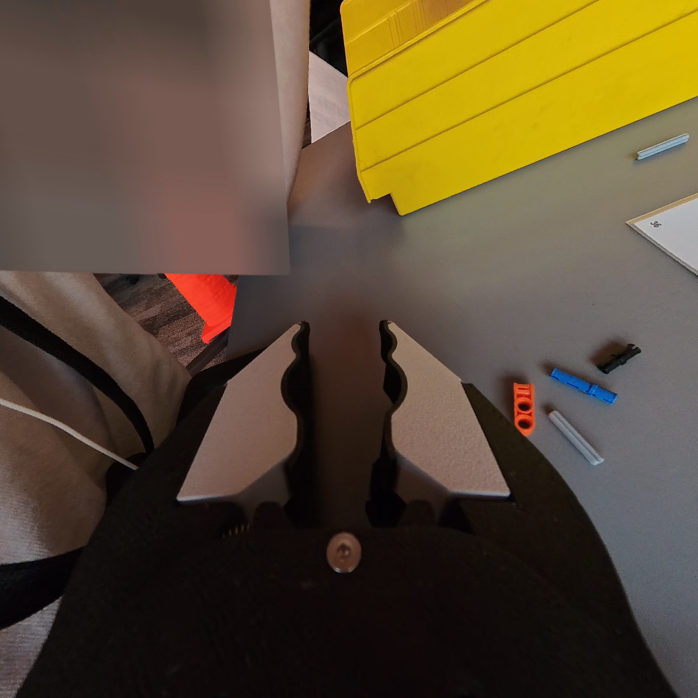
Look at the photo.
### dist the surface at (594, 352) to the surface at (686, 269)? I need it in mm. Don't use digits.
Fifty-nine millimetres.

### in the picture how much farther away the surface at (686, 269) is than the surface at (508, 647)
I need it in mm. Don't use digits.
Ninety-seven millimetres.

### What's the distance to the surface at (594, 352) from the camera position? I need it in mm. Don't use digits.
One hundred thirty-six millimetres.

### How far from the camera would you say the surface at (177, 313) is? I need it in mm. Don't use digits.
One thousand seven hundred eighty-one millimetres.

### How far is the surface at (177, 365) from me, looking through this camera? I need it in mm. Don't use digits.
Two hundred thirty-nine millimetres.

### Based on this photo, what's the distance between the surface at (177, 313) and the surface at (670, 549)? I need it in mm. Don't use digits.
Two thousand sixty millimetres.

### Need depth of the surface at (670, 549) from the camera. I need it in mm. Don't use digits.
Ninety-seven millimetres.

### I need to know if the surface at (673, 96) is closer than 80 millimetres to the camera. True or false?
False.

